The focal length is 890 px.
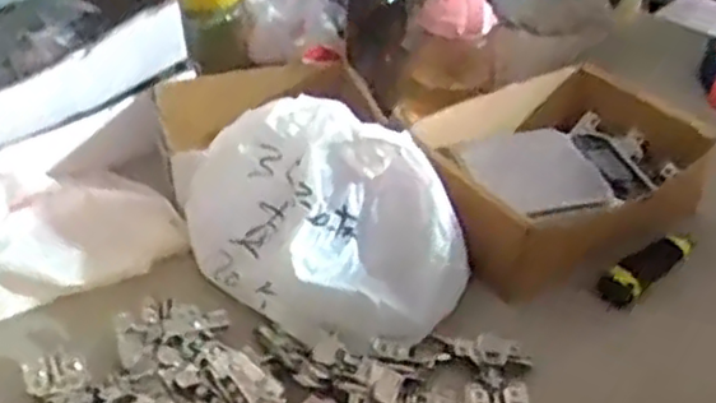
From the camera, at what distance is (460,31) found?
1117mm

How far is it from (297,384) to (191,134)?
0.48 m

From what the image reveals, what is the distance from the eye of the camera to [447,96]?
1229mm

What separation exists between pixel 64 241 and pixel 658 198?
626 mm

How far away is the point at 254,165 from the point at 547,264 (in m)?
0.37

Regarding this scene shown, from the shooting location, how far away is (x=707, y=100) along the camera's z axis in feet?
4.42

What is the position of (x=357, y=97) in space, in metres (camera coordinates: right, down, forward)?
(-0.001, -0.131, 1.130)

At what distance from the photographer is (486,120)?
1107 millimetres

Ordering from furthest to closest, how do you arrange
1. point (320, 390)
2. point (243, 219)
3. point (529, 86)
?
point (529, 86)
point (243, 219)
point (320, 390)

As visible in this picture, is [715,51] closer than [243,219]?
No

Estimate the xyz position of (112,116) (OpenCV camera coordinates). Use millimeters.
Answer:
(-300, -104, 1084)

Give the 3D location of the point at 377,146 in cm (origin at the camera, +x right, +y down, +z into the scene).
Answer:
(1.8, -5.2, 83.9)

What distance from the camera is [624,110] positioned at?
1099 mm

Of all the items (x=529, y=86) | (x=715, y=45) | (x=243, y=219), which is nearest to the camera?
(x=243, y=219)

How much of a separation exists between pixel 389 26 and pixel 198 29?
0.29 meters

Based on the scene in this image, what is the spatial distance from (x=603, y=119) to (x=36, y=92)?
26.99 inches

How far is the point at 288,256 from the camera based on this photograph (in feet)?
2.71

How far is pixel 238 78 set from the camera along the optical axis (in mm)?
1133

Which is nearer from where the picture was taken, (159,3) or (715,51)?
(159,3)

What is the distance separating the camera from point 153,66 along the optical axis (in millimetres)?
1157

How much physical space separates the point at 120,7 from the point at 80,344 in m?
0.45

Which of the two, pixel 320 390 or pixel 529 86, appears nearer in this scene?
pixel 320 390

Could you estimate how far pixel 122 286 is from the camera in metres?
0.89
